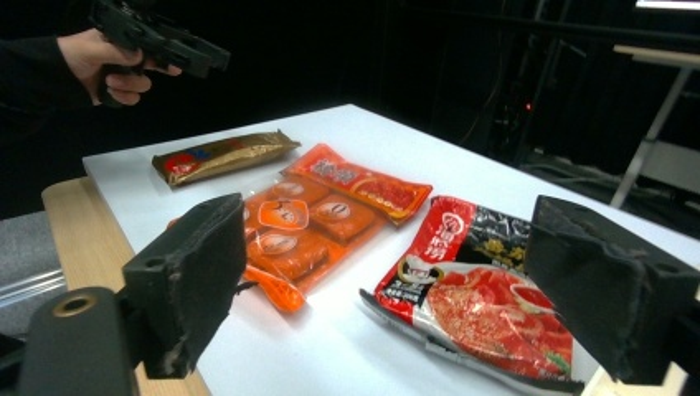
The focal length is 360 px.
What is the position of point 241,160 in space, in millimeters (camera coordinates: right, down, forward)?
(-143, -49, 479)

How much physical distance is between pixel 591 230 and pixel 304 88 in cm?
146.1

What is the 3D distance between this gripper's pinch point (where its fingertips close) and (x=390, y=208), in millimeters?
304

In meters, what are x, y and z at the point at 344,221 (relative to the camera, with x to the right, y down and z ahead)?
(-0.005, 0.025, 0.368)

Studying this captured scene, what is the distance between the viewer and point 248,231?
0.338m

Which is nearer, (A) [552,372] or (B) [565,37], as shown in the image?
(A) [552,372]

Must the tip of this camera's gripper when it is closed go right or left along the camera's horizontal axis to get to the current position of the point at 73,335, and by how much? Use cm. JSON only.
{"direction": "left", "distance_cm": 4.9}

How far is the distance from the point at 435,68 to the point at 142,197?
1421 mm

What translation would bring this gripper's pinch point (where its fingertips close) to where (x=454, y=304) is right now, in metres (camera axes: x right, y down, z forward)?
(0.067, 0.070, 0.144)

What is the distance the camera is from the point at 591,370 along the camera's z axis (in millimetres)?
258

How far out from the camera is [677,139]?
156.6 centimetres

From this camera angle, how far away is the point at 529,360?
0.224 meters

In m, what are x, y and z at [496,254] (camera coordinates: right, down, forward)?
(0.141, 0.055, 0.345)

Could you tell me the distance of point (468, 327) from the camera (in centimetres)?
24.3

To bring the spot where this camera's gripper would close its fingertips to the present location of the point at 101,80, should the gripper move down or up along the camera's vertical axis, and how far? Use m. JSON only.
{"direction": "up", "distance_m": 0.136}

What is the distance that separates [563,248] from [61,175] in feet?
4.890

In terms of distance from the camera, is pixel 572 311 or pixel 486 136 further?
pixel 486 136

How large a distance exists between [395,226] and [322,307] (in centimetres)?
13.6

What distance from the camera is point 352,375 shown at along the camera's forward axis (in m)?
0.246

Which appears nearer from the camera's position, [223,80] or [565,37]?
[565,37]

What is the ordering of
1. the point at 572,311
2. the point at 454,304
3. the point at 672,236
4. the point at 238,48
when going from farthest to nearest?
the point at 238,48, the point at 672,236, the point at 454,304, the point at 572,311

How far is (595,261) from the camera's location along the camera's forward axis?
0.234ft

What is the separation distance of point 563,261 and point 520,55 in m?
2.196

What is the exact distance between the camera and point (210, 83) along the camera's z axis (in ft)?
3.801

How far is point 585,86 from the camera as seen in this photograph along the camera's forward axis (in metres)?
1.891

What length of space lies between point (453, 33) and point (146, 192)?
4.588 ft

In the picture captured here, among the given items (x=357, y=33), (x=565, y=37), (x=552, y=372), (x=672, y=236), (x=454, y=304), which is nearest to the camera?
(x=552, y=372)
